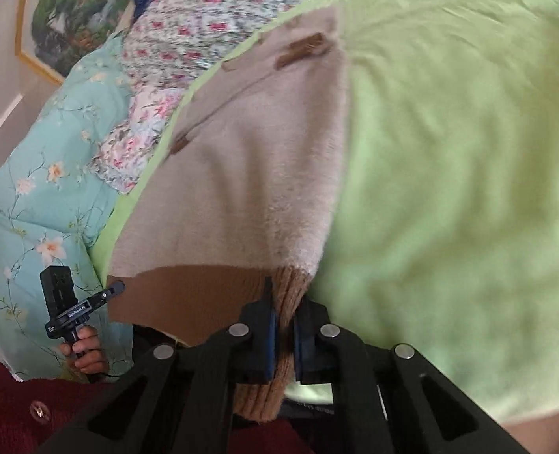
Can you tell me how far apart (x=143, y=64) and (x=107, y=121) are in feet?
0.83

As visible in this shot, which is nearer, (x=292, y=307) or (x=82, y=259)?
(x=292, y=307)

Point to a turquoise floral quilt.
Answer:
(38, 213)

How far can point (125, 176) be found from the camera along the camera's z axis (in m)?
0.71

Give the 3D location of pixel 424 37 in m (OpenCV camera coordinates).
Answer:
(0.150, -0.195, 0.159)

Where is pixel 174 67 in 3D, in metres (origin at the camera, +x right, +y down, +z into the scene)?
(-0.374, -0.564, 0.669)

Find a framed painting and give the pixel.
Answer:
[66, 20]

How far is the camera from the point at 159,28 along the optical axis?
0.51 m

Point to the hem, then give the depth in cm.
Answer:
[284, 304], 10.1 cm

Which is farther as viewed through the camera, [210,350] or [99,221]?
[99,221]

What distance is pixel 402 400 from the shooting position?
5.0 cm

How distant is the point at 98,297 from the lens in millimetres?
296

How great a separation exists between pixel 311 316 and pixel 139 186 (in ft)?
2.55

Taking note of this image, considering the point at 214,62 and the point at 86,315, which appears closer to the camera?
the point at 86,315

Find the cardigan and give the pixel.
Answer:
(251, 174)

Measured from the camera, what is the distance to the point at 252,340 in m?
0.08

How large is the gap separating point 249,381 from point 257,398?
37 mm

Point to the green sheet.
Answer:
[461,182]

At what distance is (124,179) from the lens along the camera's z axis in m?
0.72

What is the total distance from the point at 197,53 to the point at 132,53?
299mm

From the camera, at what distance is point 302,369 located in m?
0.07

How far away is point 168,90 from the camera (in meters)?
0.71
